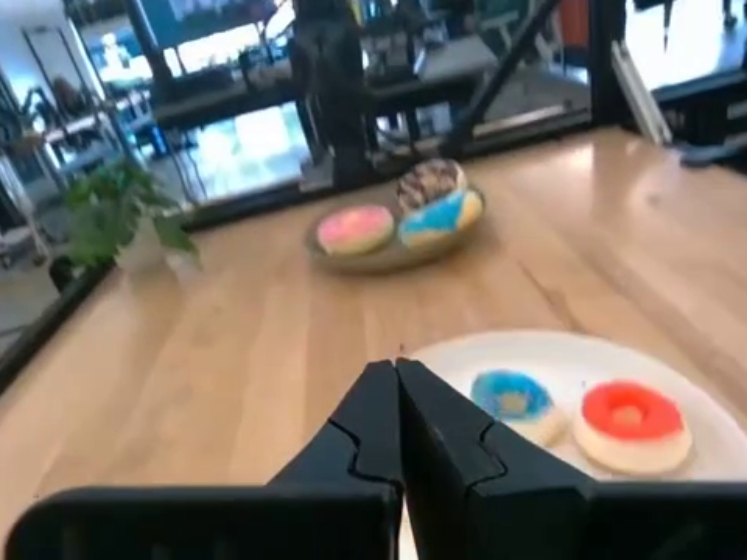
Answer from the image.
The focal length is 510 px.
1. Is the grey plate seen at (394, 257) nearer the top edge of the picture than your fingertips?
Yes.
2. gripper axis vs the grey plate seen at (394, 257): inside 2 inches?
No.
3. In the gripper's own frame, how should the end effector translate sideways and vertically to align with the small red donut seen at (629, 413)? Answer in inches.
It's 5.0 inches to the right and 3.3 inches down.
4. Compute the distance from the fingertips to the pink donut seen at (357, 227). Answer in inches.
Roughly 15.9 inches.
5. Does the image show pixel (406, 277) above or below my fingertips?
Pixel (406, 277) appears above the fingertips in the image.
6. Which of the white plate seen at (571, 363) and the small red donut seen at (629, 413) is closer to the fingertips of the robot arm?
The small red donut is closer.
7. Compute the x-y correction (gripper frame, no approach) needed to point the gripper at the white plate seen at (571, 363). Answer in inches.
The in-plane displacement from the gripper axis to the white plate seen at (571, 363) amounts to 5.0 inches to the right and 3.5 inches down.
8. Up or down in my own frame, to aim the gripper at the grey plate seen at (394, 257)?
For pointing at the grey plate seen at (394, 257), the required vertical shift in gripper coordinates is down.
